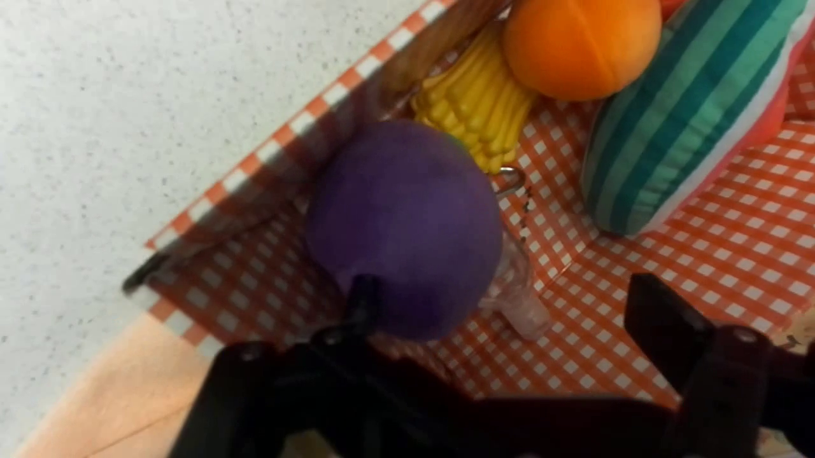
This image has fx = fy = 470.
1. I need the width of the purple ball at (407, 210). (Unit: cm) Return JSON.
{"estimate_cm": 6.4}
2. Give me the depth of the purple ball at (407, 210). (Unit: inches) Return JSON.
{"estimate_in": 5.9}
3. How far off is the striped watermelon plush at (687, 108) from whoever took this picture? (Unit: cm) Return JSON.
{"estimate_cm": 17.8}
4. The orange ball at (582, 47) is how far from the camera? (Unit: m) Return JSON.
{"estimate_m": 0.166}
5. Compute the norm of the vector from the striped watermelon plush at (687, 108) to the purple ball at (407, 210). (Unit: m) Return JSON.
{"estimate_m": 0.117}
